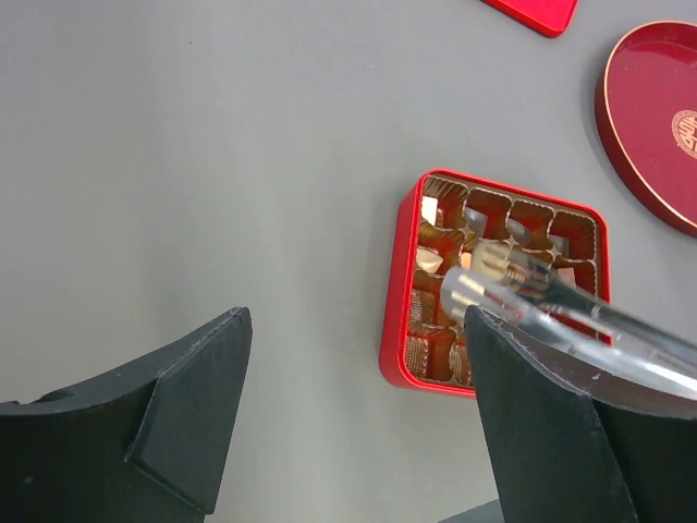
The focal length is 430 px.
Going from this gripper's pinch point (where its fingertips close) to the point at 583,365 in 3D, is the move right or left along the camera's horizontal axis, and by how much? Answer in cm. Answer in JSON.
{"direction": "right", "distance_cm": 4.7}

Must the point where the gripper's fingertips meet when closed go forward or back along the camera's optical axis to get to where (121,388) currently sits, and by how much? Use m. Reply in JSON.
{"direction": "back", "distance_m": 0.070}

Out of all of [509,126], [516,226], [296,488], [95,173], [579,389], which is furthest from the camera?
[509,126]

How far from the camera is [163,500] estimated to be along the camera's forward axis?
3.34 inches

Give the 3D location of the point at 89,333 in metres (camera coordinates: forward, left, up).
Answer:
(0.322, 0.202, -0.055)

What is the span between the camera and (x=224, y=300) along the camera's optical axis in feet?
1.15

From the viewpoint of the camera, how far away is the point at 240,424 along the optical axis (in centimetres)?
32.8

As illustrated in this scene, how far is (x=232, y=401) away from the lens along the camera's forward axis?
12.8 cm

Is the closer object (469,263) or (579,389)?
(579,389)

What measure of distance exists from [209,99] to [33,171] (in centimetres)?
15.8

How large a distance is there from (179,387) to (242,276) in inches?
10.77

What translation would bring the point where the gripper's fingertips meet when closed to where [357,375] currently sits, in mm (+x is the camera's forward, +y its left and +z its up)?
(209, -2, -76)

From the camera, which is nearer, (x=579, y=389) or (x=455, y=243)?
(x=579, y=389)

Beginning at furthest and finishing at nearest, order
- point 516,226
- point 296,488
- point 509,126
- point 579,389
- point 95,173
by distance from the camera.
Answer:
point 509,126, point 516,226, point 95,173, point 296,488, point 579,389

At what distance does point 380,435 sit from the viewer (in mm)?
349

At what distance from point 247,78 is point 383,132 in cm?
14.2

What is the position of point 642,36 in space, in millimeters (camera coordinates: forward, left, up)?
(534, -366, 287)

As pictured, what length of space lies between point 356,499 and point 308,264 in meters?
0.19

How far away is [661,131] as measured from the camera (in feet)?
1.68

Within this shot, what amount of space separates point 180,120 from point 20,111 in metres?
0.13

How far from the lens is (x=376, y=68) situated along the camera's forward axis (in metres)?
0.45

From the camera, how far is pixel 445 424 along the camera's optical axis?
0.36 meters

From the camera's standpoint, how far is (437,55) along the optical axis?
470 mm

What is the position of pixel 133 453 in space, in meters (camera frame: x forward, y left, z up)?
(0.073, 0.039, -0.033)

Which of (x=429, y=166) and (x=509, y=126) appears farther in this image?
(x=509, y=126)

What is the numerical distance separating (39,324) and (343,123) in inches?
12.17

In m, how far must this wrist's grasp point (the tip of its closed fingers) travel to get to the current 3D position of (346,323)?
0.22
